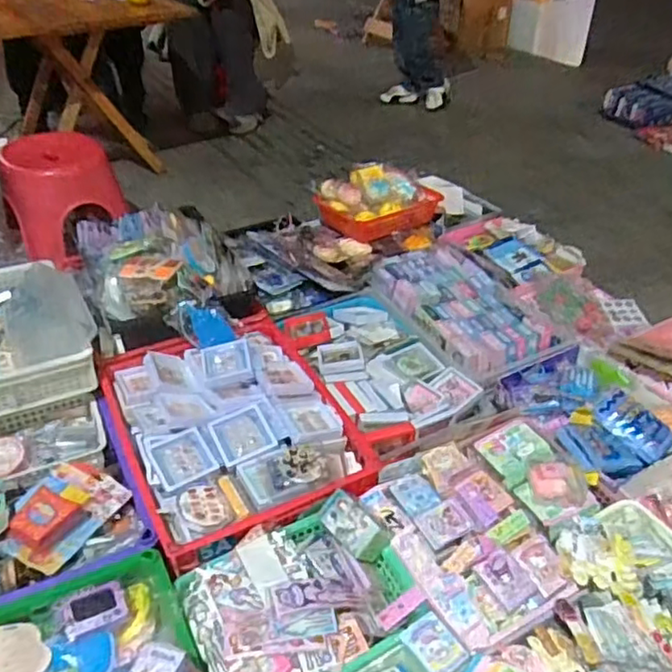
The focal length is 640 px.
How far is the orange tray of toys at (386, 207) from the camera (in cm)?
170.5
